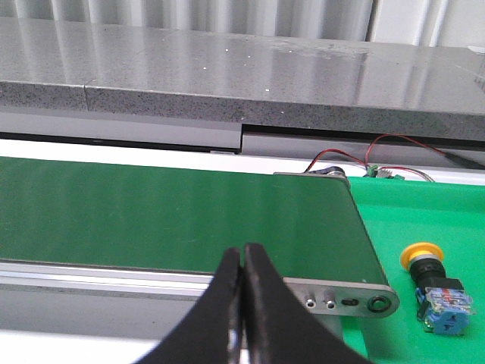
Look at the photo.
Query: Hit the belt near x=167, y=220 sideways toward the nearest side edge of the frame. Which way is that, right or left?
A) right
B) left
Result: B)
Query: After rotating the frame by 180°, which direction from the belt near x=167, y=220, left or right, would you look to find the button near x=436, y=284?
A) left
B) right
Result: A)
Query: Which half of the frame is the worse place to drop a tool that must not touch the button near x=436, y=284, right or left?
A) right
B) left
Result: A)
